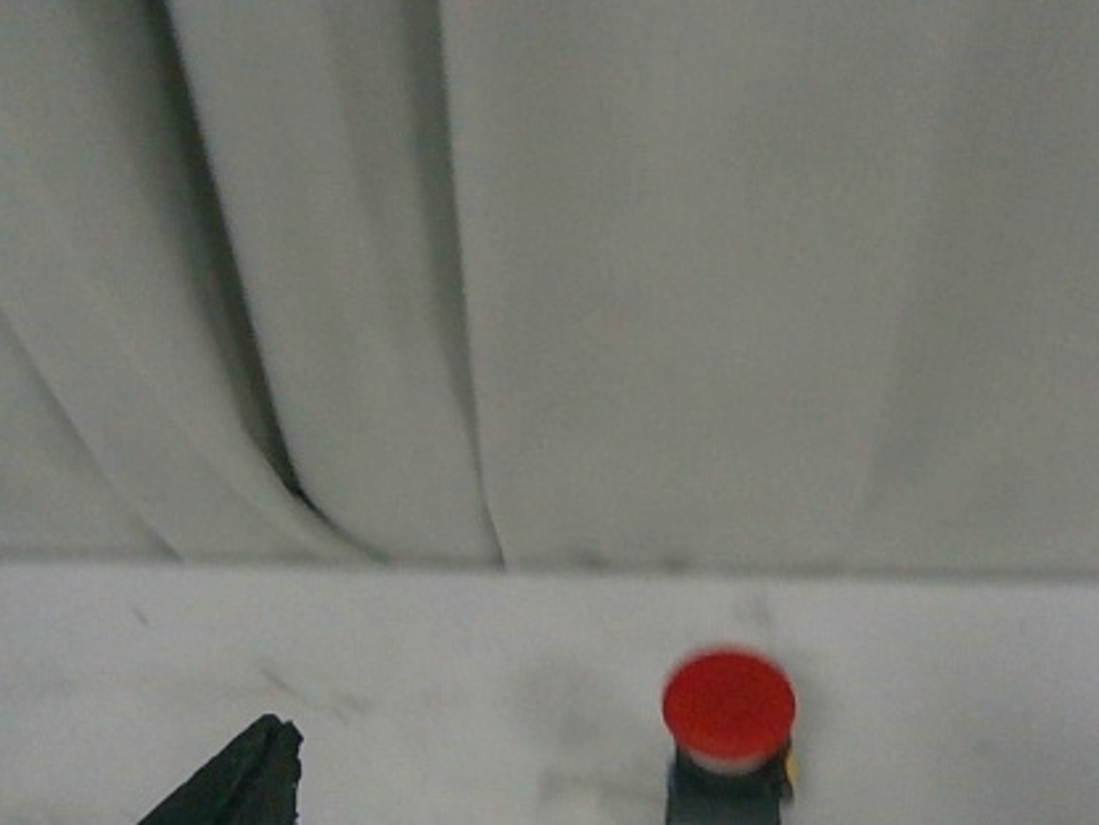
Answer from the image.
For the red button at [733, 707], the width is 35 millimeters.
